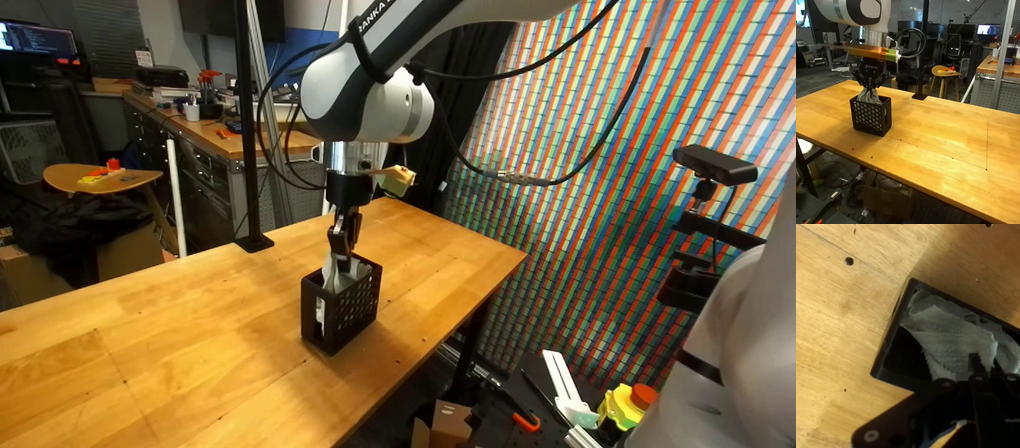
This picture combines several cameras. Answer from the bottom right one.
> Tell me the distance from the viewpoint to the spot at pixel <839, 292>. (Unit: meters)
0.29 meters
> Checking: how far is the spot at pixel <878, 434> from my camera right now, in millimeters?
87 millimeters
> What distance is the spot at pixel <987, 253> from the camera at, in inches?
11 inches
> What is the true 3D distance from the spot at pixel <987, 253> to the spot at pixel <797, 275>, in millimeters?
228 millimeters
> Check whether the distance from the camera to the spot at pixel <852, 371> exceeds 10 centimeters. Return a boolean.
true
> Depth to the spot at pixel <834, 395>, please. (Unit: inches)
13 inches
